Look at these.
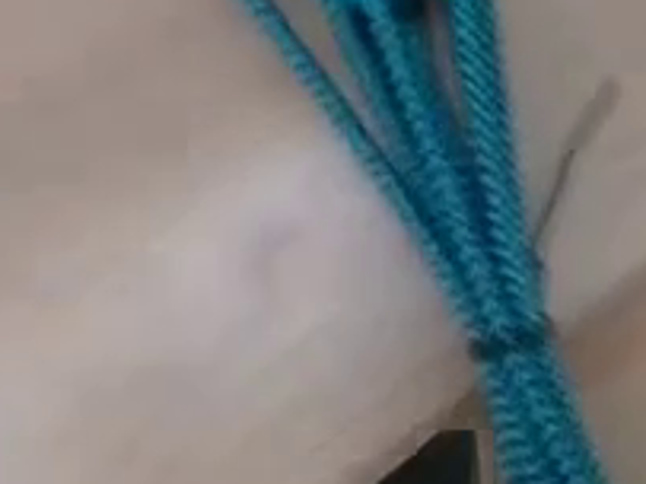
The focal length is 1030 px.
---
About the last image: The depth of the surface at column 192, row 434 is 6.1 inches.
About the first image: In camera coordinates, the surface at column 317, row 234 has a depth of 6.2 inches.
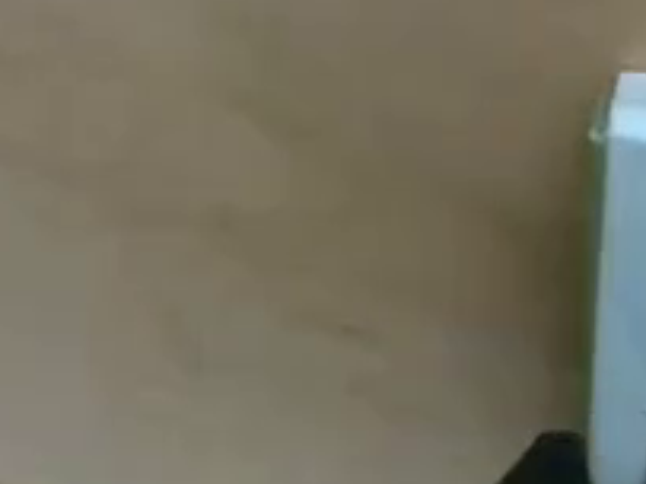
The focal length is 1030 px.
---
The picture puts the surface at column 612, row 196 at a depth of 3.3 inches.
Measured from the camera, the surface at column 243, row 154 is 3.8 inches away.
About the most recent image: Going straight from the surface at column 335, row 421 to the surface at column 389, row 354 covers 0.4 inches.
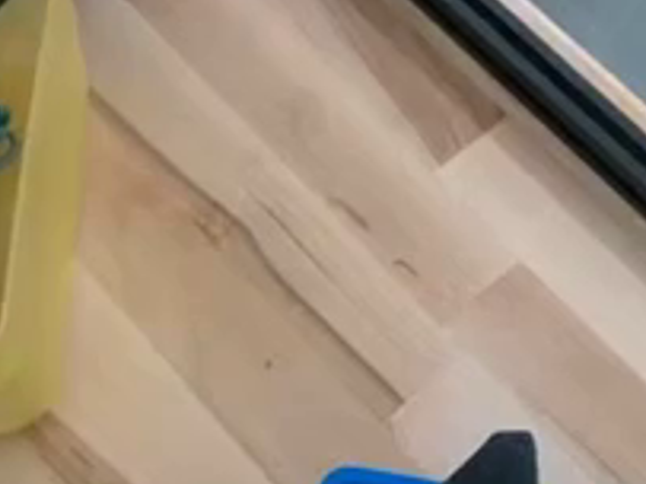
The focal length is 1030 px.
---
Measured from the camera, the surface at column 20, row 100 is 17.9 inches away.
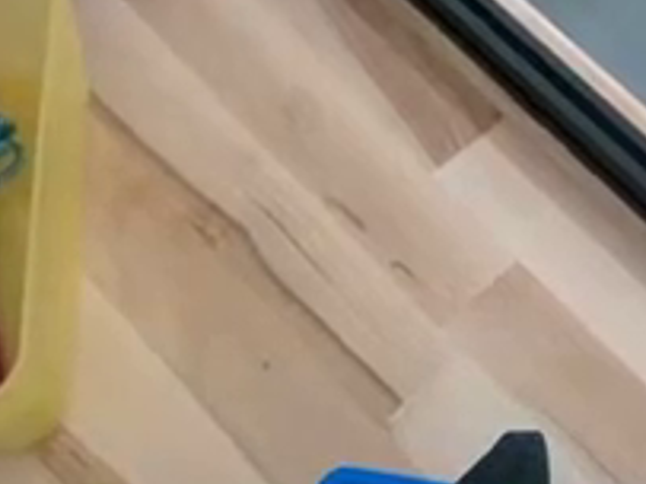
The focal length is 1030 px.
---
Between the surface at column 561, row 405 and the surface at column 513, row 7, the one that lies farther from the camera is the surface at column 513, row 7.
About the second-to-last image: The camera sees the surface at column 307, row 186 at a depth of 17.4 inches.
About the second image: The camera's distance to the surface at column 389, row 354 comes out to 4.0 inches.
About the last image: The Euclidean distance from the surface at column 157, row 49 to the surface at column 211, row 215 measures 3.4 inches.
